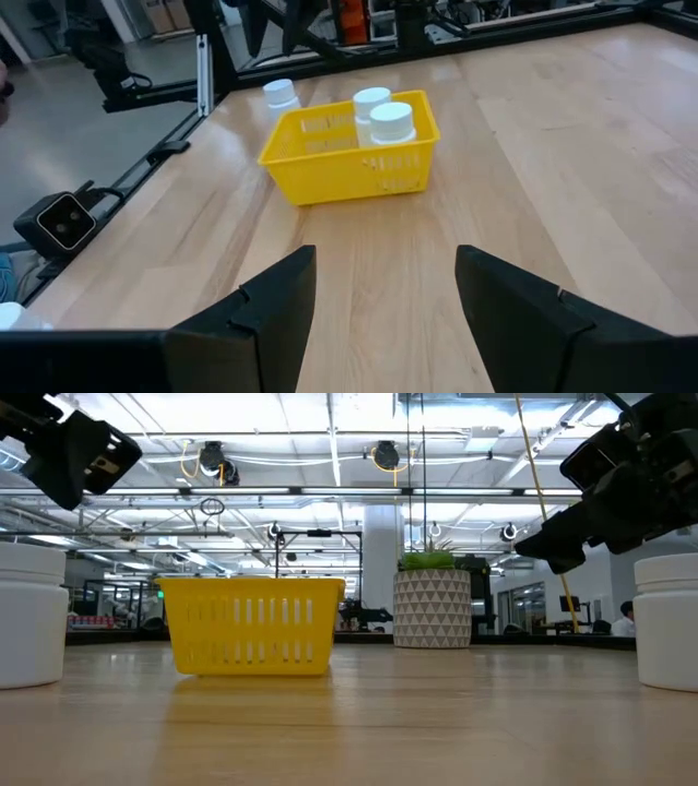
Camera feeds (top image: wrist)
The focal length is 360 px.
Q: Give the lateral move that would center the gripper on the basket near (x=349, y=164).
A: 1.2 cm left
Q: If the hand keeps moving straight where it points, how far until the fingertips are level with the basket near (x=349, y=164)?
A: 19.4 cm
